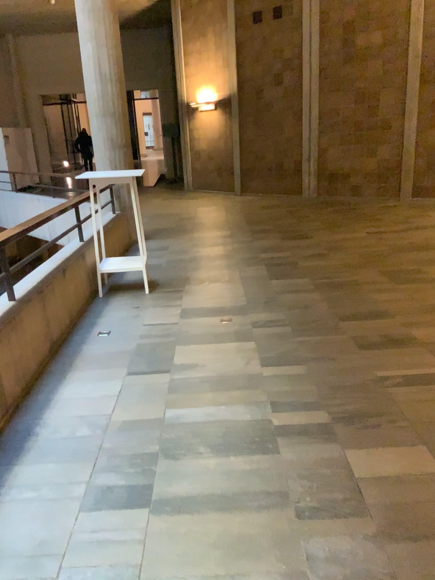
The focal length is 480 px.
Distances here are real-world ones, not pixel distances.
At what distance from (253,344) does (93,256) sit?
201cm

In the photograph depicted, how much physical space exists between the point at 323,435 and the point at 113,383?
138 cm

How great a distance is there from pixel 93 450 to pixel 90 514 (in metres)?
0.44

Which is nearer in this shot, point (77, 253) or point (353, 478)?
point (353, 478)

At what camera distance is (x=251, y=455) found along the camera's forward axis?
2.36 m

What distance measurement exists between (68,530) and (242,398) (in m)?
1.22

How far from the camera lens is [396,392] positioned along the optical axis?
9.27ft

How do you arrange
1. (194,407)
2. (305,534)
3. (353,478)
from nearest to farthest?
1. (305,534)
2. (353,478)
3. (194,407)

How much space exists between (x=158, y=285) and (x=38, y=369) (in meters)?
1.89

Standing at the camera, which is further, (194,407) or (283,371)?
(283,371)

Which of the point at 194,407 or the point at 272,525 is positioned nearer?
the point at 272,525

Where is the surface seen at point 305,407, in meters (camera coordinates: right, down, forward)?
(0.50, 0.70, 2.73)

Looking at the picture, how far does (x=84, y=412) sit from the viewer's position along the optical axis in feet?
9.15

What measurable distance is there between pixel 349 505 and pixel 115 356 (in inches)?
79.3

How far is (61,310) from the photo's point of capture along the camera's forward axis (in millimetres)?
3871

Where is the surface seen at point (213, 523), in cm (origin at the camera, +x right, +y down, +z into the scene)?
(-1, 97, 195)

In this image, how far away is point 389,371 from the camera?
307 centimetres

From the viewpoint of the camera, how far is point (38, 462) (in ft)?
7.79

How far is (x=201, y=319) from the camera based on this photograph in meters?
4.09

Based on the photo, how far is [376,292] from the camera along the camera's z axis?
449 centimetres

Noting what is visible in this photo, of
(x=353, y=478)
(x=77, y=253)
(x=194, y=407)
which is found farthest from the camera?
(x=77, y=253)

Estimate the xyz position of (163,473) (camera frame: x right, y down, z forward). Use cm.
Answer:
(-25, 89, 226)

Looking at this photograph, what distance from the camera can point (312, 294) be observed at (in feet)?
14.8
